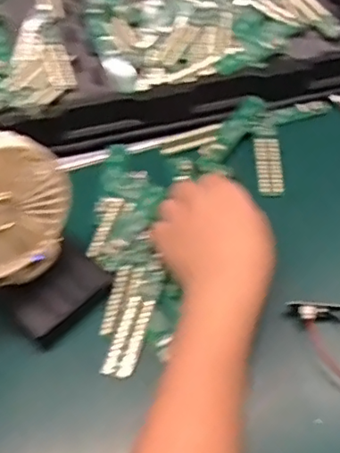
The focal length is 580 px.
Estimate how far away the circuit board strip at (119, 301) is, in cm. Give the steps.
Edges: (130, 267), (108, 335)
Actual span ≈ 5.1 cm
Span in the image = √((130 - 108)² + (335 - 267)²) = 71 px
Depth = focal length · actual span / span in the image = 580 · 5.1 / 71 = 41.7 cm
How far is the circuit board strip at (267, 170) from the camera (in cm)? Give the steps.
Edges: (265, 137), (272, 196)
Actual span ≈ 5.1 cm
Span in the image = √((272 - 265)² + (196 - 137)²) = 59 px
Depth = focal length · actual span / span in the image = 580 · 5.1 / 59 = 50.1 cm
